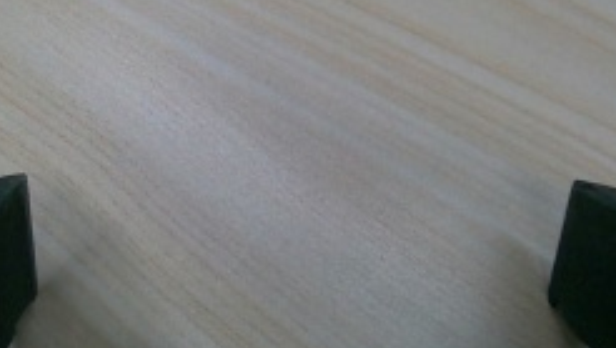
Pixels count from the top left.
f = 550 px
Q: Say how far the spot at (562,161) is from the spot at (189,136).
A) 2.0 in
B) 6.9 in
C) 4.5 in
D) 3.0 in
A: D
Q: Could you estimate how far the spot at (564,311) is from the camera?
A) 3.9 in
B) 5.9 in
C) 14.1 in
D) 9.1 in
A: A
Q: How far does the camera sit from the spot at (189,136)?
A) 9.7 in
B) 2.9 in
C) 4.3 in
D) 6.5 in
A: C
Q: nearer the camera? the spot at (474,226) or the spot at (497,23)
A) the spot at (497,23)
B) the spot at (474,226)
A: B
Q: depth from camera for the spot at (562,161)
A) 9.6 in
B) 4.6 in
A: B
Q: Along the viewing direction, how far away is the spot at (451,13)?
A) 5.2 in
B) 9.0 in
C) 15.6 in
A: A
